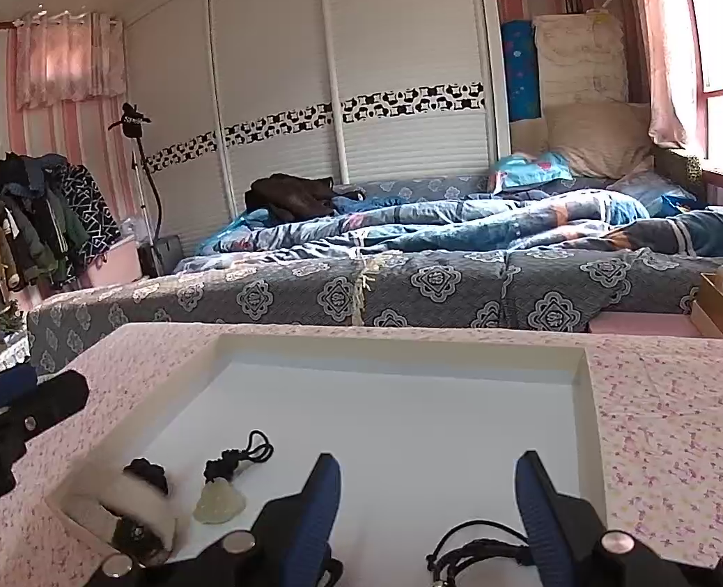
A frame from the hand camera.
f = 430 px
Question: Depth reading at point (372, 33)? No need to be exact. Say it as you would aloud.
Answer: Two hundred thirty-eight centimetres

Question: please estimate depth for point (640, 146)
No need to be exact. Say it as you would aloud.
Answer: One hundred eighty-six centimetres

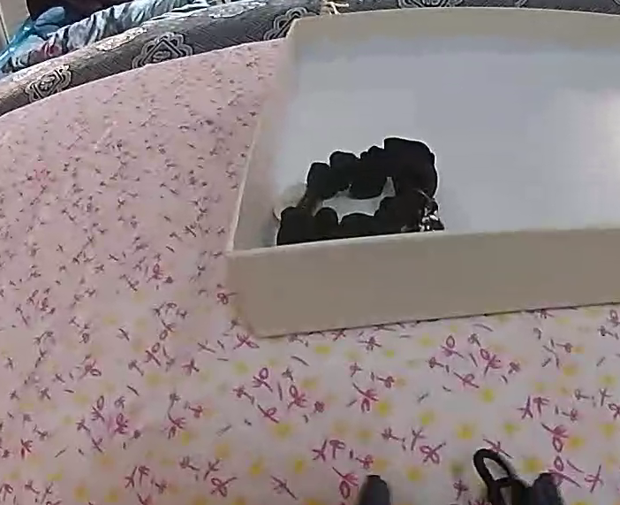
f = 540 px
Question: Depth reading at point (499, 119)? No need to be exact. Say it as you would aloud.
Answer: Twenty-six centimetres

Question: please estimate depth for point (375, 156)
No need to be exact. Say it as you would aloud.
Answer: Twenty-one centimetres

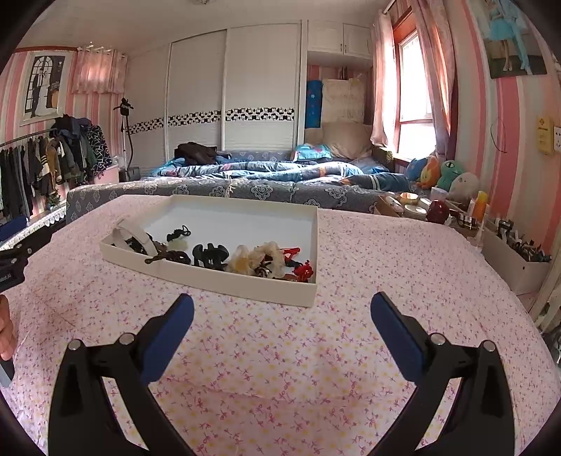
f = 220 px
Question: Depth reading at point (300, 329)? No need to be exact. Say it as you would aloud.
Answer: Twenty centimetres

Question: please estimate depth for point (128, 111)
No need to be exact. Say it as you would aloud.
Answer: Two hundred ten centimetres

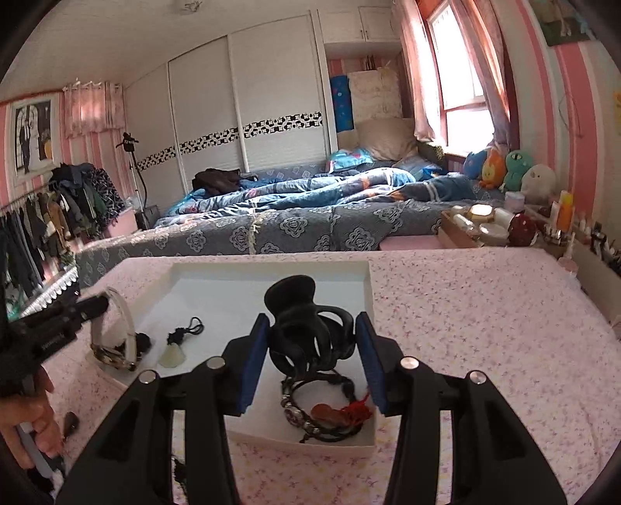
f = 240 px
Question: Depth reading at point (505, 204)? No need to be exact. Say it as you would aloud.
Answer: Fifty centimetres

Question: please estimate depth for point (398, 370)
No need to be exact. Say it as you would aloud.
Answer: Seven centimetres

